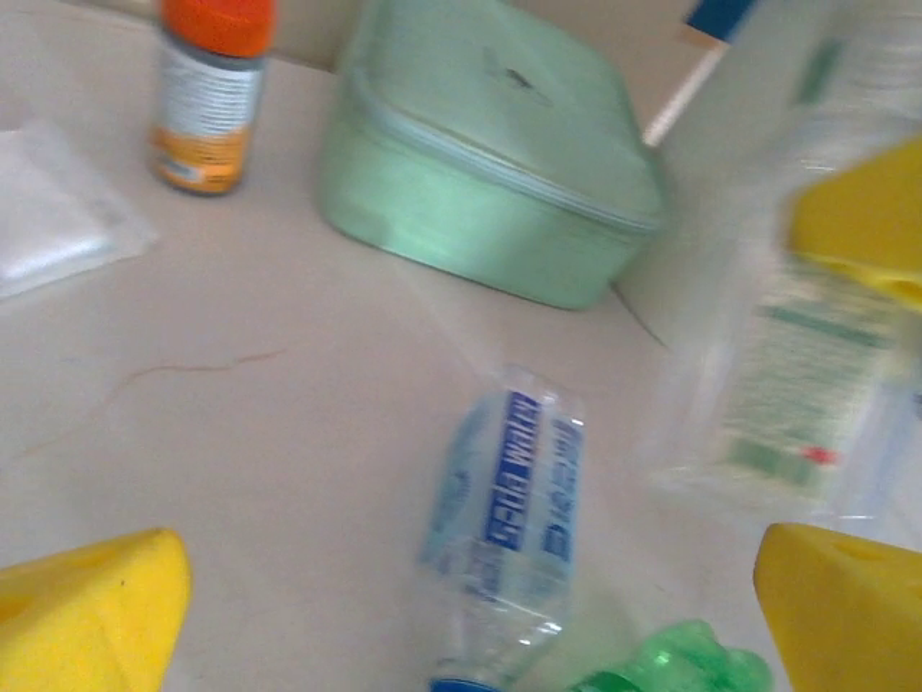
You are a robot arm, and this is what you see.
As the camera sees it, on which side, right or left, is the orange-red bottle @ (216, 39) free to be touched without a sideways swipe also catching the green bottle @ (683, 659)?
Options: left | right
left
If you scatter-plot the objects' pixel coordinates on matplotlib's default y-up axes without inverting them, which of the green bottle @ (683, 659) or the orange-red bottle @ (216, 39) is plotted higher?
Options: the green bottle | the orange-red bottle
the green bottle
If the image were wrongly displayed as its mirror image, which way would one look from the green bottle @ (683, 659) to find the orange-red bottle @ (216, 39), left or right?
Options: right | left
right
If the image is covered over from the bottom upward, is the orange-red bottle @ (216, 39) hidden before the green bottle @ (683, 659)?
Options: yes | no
no
